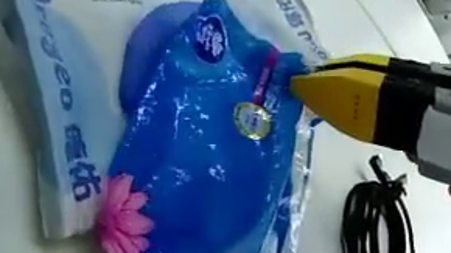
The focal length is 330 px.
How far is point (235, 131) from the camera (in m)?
0.135
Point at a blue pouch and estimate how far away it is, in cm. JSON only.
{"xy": [199, 177], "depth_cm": 12.4}
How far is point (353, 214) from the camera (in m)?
0.230
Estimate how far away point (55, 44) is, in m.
0.104
